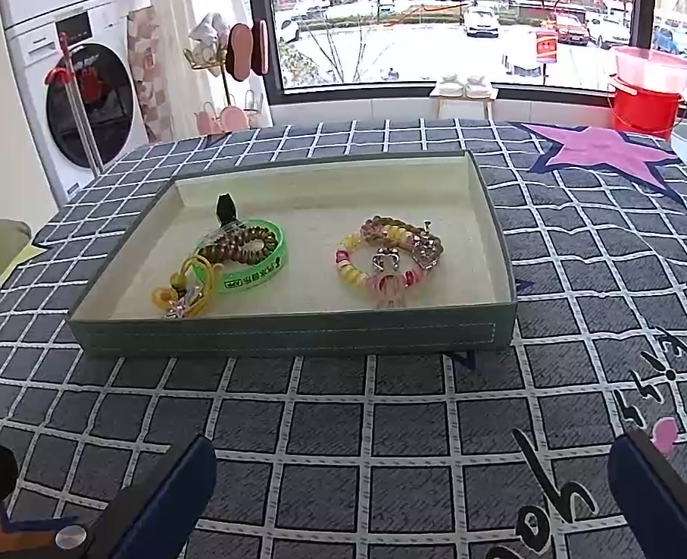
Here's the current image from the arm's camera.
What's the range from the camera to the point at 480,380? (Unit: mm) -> The point at 480,380 sits about 239 mm away.
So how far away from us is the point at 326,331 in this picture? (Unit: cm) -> 25.4 cm or so.
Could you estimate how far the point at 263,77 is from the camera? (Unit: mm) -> 2117 mm.
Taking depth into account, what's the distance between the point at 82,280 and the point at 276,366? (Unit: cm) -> That's roughly 23.6 cm.
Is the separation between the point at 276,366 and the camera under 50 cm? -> yes
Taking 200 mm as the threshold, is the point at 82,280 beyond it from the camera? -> yes
